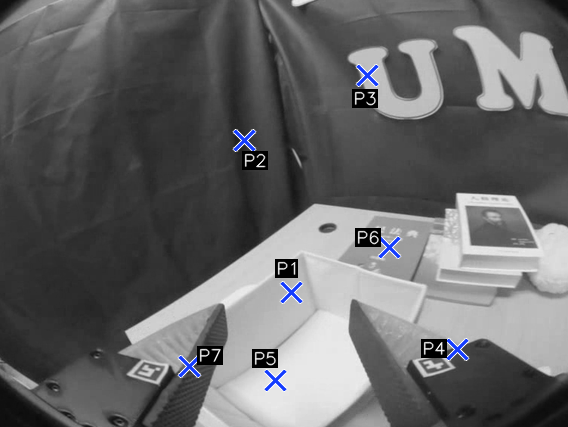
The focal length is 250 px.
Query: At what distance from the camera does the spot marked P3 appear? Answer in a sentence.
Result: From the lens, the spot marked P3 is about 28.4 inches away.
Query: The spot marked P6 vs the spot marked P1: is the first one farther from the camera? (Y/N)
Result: Y.
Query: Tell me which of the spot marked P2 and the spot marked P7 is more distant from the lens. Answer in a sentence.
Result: Between the spot marked P2 and the spot marked P7, the more distant from the lens is the spot marked P2.
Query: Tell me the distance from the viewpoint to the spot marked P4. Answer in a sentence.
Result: The depth of the spot marked P4 is 2.4 inches.
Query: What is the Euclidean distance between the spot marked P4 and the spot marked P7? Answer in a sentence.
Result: The Euclidean distance from the spot marked P4 to the spot marked P7 measures 4.0 inches.
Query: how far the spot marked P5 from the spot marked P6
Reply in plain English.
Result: Straight-line distance, the spot marked P5 to the spot marked P6: 15.4 inches.
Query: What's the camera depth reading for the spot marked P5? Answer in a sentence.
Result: The distance between the camera and the spot marked P5 comes out to 11.9 inches.
